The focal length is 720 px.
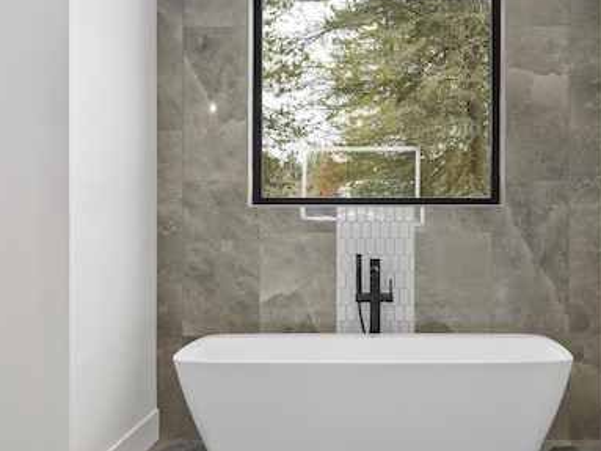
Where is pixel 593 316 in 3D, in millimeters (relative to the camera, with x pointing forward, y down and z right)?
(3679, 480, 1542)

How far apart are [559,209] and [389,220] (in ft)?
2.94

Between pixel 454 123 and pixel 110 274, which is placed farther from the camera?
pixel 454 123

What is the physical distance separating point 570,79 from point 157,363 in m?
2.66

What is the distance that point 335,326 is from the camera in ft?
12.6

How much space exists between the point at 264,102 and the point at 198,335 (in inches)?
51.4

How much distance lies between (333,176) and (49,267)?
1.68m

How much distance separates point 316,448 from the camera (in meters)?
2.96

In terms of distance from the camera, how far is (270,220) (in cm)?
387

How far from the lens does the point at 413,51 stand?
395 centimetres

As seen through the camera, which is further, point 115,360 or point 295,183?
point 295,183

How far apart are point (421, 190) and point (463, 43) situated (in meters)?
0.84

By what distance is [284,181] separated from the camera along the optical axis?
4.01 metres

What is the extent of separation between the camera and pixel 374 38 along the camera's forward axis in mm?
3978

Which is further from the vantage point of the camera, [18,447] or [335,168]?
[335,168]

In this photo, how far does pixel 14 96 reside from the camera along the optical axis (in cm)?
280

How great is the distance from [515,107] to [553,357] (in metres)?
1.42

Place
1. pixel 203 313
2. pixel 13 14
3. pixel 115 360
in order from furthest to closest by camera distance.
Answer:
pixel 203 313 → pixel 115 360 → pixel 13 14

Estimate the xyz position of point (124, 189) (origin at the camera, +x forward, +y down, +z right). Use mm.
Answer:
(3443, -167, -808)

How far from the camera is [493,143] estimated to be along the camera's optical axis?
12.7ft

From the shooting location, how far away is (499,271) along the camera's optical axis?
12.3 feet

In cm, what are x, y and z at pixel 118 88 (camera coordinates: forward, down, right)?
(336, -62, -82)

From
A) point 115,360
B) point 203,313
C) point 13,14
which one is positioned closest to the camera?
point 13,14
